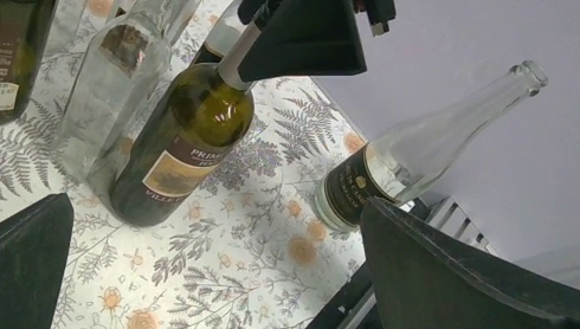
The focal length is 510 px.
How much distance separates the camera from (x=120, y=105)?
0.41 m

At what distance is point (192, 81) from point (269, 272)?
0.28 meters

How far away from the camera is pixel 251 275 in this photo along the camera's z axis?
571 millimetres

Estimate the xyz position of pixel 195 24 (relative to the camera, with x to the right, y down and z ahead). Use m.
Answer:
(-0.137, -0.203, 0.719)

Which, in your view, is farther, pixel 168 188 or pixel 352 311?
pixel 352 311

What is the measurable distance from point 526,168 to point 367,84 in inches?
10.15

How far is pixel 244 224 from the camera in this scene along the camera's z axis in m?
0.60

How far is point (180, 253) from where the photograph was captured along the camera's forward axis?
0.53 metres

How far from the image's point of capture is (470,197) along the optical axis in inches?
32.57

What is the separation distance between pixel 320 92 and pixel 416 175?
27.2 cm

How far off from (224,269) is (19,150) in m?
0.25

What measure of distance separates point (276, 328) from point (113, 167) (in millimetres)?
247

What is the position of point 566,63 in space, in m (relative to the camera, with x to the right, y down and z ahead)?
(0.340, -0.126, 0.669)

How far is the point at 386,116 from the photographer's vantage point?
0.84 meters

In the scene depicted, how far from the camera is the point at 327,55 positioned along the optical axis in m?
0.31

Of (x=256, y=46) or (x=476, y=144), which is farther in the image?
(x=476, y=144)

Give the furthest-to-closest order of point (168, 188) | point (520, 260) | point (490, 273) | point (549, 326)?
point (520, 260) > point (168, 188) > point (490, 273) > point (549, 326)

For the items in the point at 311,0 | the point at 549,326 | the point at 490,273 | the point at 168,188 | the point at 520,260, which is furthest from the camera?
the point at 520,260

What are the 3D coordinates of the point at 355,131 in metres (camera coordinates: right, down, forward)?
(0.102, -0.053, 0.834)

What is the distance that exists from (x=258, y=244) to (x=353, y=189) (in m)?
0.13

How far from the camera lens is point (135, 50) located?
370 mm

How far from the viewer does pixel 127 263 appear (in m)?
0.50

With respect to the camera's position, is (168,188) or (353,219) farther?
(353,219)
